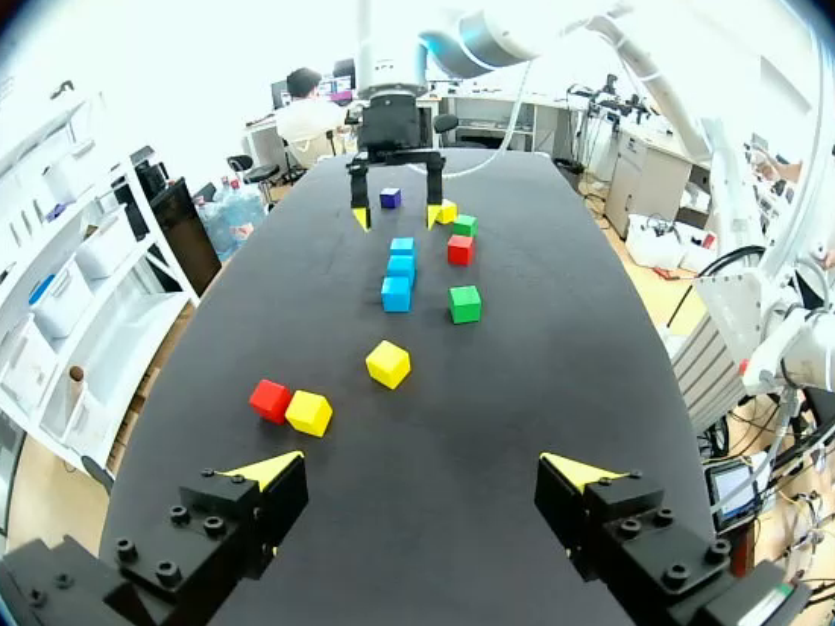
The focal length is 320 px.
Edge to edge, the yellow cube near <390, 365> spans 4.0 centimeters.
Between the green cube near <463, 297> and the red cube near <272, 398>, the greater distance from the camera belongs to the green cube.
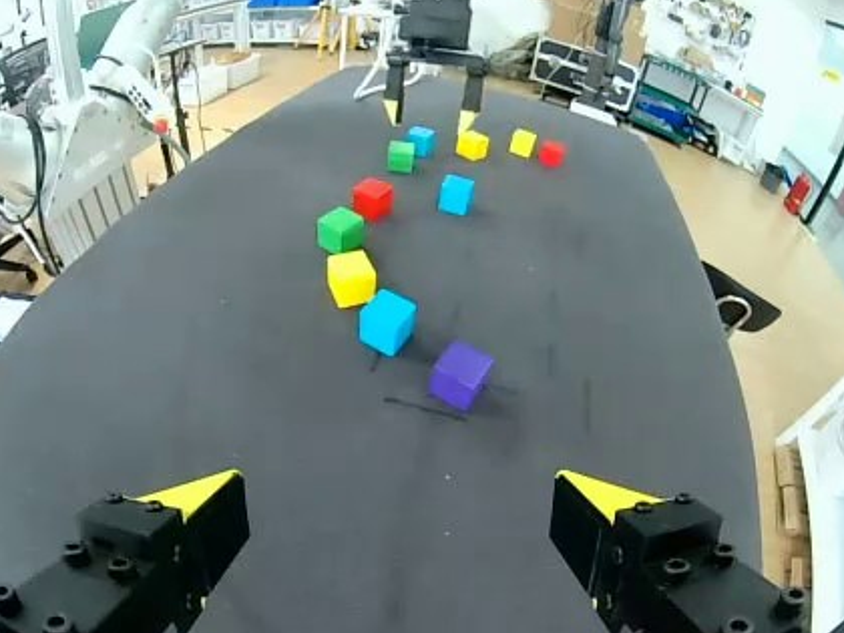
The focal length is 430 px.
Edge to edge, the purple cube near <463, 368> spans 3.2 centimeters.
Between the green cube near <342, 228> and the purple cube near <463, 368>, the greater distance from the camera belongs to the green cube.
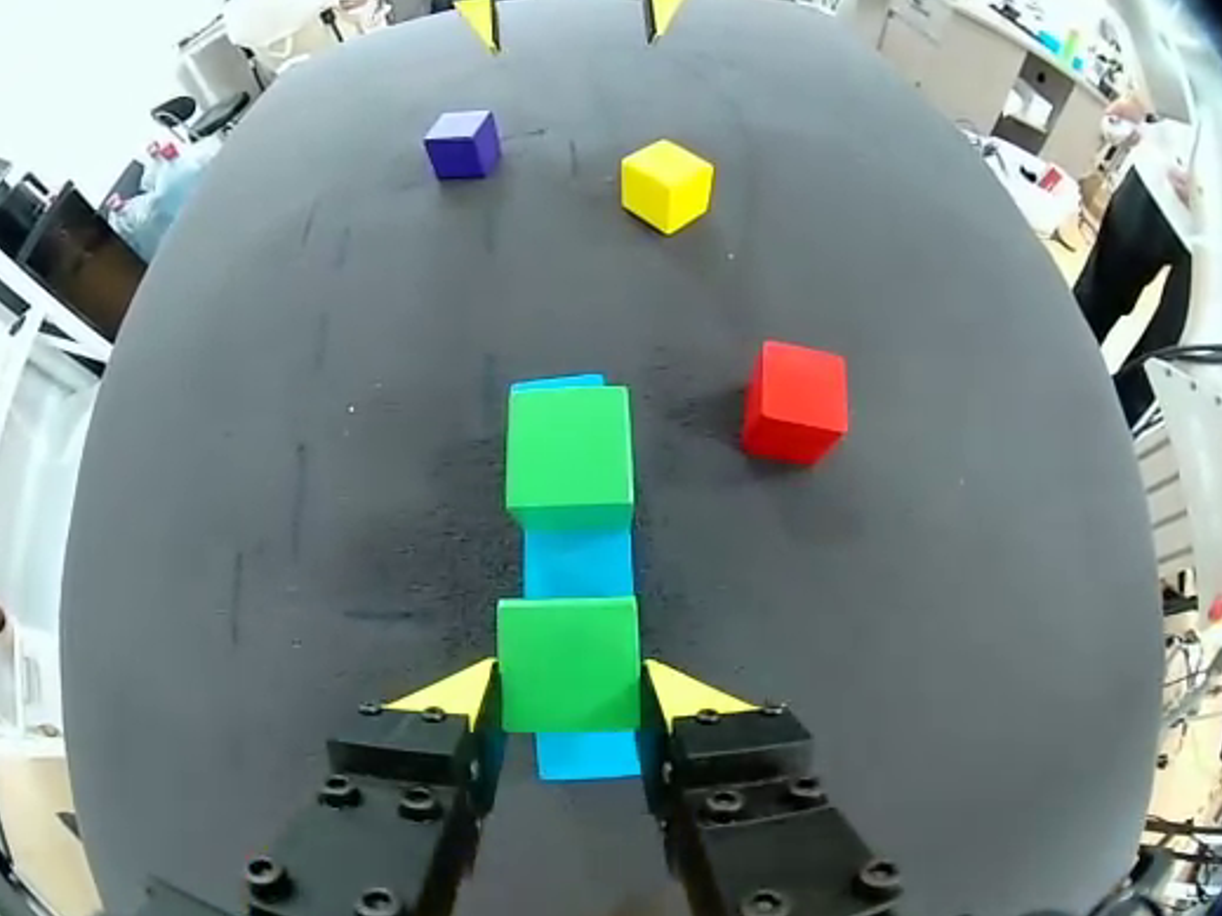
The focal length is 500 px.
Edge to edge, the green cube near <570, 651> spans 2.9 centimeters.
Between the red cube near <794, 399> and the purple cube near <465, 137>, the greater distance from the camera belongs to the purple cube.
